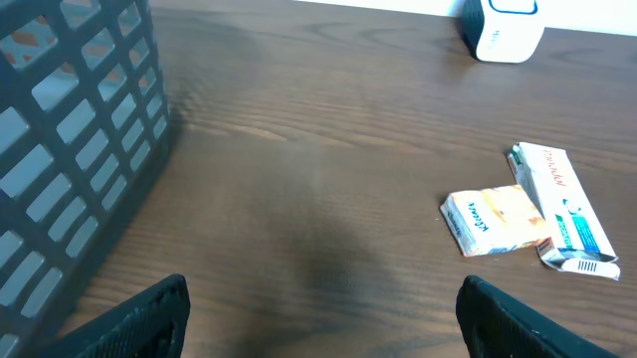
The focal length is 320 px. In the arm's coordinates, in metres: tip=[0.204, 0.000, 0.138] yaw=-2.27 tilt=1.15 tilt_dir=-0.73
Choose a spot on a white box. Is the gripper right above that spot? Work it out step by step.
White box: at (578, 252)
Going straight down, the gripper lands: below the picture
Gap right in the picture ≈ 0.220 m
Gap up in the picture ≈ 0.088 m
Picture right, in the arm's axes = (cos(yaw), sin(yaw)) = (cos(-2.27), sin(-2.27)) = (-0.644, -0.765)
Picture up, in the arm's axes = (-sin(yaw), cos(yaw)) = (0.765, -0.644)
Move = gap right × picture right + gap up × picture up = 0.220 × (-0.644, -0.765) + 0.088 × (0.765, -0.644) = (-0.074, -0.225) m
New position = tip + move = (0.204, 0.000) + (-0.074, -0.225) = (0.130, -0.225) m
Distance to move = √((-0.074)² + (-0.225)²) = 0.237 m
Lined up (within 0.02 m)? 0.237 ≥ 0.02, so no
